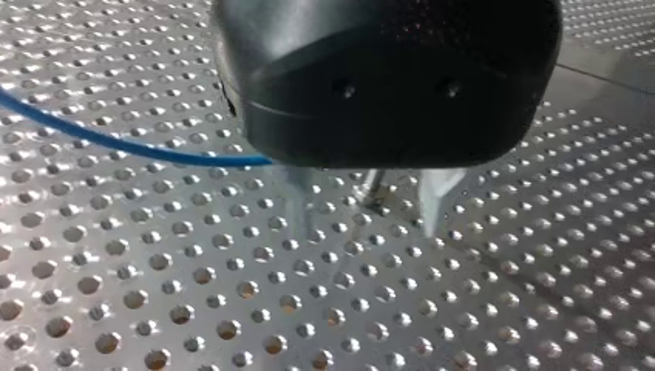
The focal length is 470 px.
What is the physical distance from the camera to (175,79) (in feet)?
0.95

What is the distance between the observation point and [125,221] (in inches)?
8.48

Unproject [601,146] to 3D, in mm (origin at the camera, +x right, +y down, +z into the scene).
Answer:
(191, -35, 333)

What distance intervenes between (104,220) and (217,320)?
72 millimetres

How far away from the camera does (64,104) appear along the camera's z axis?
25.8cm

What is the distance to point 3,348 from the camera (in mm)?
170

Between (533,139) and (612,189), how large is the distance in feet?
0.19

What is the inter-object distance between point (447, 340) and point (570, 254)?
9.9 centimetres

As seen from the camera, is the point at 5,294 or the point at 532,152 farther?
the point at 532,152

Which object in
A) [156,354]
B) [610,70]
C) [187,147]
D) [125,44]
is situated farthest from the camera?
[610,70]

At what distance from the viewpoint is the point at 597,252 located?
26.3cm

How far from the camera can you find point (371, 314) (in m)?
0.21

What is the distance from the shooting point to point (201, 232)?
0.22 meters

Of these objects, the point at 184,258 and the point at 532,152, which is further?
the point at 532,152

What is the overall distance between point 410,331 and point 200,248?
0.10m

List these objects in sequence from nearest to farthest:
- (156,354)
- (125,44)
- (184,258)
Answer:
(156,354)
(184,258)
(125,44)

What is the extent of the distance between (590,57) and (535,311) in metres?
0.30

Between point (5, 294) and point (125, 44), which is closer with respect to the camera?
point (5, 294)

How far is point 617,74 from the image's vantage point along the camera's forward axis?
0.41 metres

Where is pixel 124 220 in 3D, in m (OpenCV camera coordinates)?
(-0.095, 0.011, 0.216)

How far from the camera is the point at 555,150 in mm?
318

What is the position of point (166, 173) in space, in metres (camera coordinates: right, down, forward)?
(-0.084, -0.011, 0.239)

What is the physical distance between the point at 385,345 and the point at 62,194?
0.16 meters
